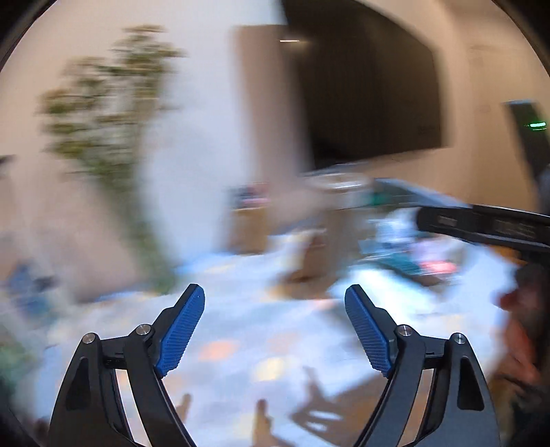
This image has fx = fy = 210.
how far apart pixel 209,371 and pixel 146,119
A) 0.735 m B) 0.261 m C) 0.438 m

C)

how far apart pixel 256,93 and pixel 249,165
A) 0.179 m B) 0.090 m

A)

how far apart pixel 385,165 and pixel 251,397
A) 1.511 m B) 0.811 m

B)

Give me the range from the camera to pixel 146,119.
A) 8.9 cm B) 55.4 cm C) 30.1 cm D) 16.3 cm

C)

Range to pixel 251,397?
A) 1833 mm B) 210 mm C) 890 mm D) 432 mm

B)

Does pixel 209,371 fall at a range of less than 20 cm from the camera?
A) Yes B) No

B)

